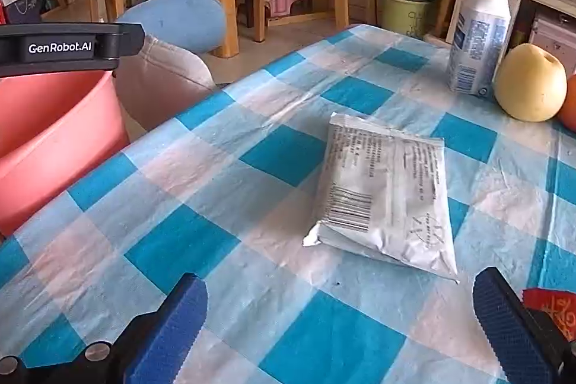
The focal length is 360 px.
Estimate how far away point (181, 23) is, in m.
0.588
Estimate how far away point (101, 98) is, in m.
0.250
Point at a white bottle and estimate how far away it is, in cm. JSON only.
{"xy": [481, 32], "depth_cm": 32.2}
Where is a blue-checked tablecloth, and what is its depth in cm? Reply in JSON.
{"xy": [333, 353], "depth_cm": 16.7}
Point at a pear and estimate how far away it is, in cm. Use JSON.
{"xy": [530, 83], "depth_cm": 30.7}
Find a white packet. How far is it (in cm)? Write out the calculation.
Position in the image: (387, 193)
Edges: (319, 178), (449, 208)
Size in the image = √((449 - 319)² + (208 - 178)²) = 133 px
True size ≈ 8.7 cm
Depth = focal length × true size / size in the image = 360 × 8.7 / 133 = 23.5 cm
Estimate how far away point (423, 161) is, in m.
0.260
